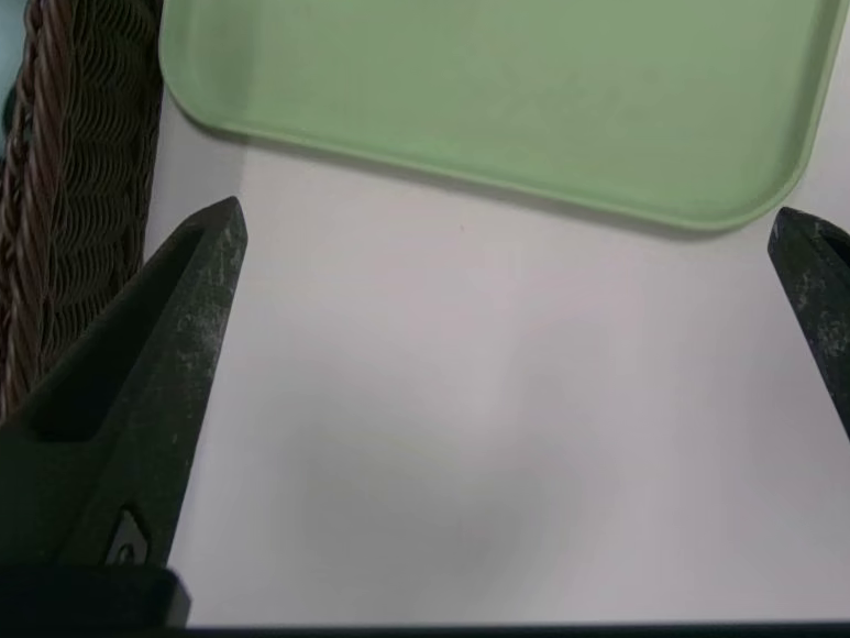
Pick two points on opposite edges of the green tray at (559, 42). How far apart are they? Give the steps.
Actual span ~ 26.9 cm
Opposite edges: (161, 37), (837, 37)
Span in the image = 837 - 161 = 676 px
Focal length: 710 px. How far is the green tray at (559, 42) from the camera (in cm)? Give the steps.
Depth = focal length * actual span / span in the image = 710 * 26.9 / 676 = 28.3 cm
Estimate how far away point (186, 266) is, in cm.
10.1
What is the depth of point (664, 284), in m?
0.27
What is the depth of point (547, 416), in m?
0.29
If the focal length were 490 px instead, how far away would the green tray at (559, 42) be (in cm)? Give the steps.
Depth = focal length * actual span / span in the image = 490 * 26.9 / 676 = 19.5 cm
